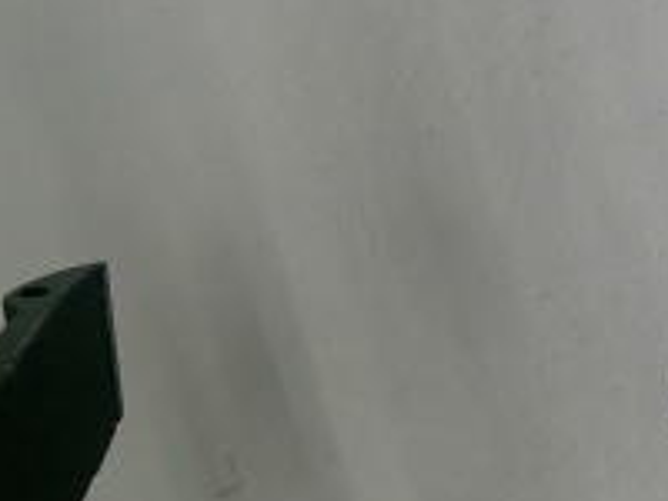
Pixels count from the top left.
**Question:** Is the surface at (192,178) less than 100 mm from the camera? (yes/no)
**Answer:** no

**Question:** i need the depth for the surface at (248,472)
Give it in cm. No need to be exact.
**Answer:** 15 cm, roughly.

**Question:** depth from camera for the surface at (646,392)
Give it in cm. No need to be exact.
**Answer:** Roughly 16 cm from the viewpoint.

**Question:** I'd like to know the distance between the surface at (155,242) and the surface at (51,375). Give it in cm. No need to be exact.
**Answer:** About 7 cm apart.

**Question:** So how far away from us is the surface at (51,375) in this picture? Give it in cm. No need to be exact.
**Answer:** I'd say 8 cm.

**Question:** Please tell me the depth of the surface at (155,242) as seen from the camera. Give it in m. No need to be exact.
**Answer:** I'd estimate 0.15 m.

